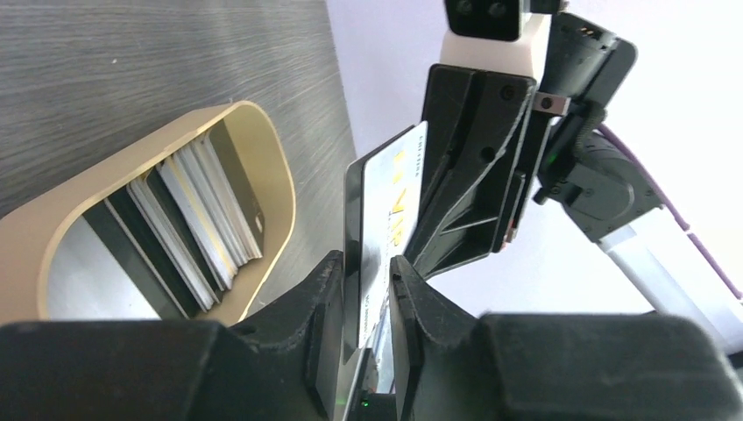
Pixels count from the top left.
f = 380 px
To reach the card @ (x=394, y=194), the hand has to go right.
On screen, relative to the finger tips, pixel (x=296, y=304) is lower.
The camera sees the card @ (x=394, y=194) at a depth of 0.146 meters.
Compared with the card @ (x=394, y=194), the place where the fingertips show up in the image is lower.
